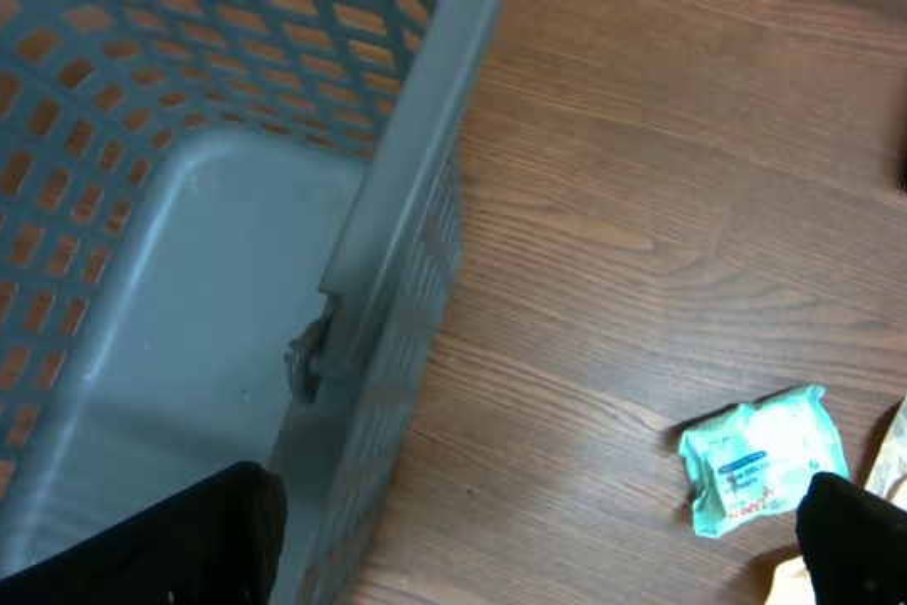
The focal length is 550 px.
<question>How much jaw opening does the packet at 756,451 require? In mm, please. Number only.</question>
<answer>104</answer>
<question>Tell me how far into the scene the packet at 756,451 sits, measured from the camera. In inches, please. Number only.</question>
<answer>14.4</answer>
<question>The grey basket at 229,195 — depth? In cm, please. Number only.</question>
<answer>39.9</answer>
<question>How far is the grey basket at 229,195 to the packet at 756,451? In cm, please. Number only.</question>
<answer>41.6</answer>
